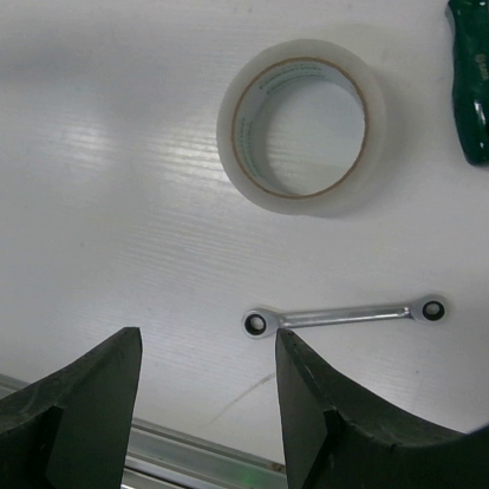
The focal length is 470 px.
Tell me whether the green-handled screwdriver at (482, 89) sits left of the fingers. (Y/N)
N.

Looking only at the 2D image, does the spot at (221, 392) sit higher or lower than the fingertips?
Lower.

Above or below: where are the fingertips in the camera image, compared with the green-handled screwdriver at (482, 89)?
Below.

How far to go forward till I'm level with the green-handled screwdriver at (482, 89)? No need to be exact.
16 centimetres.

